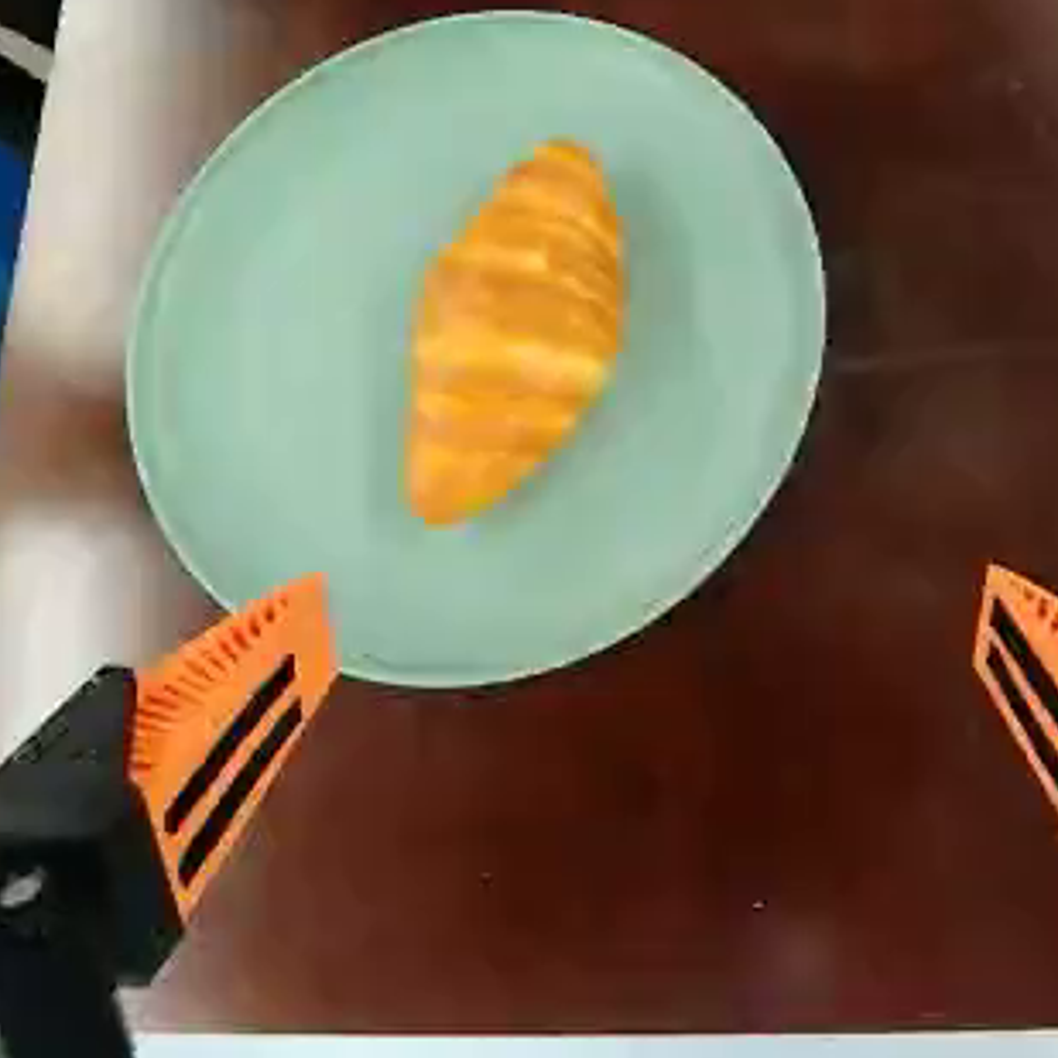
est. length of the croissant located at <518, 333> = 117 mm.
depth at the croissant located at <518, 333> = 261 mm.
farther of the bench located at <895, 844> and the green plate located at <248, 361> = The green plate.
width across the green plate located at <248, 361> = 257 mm.
the croissant located at <518, 333> real width = 67 mm.
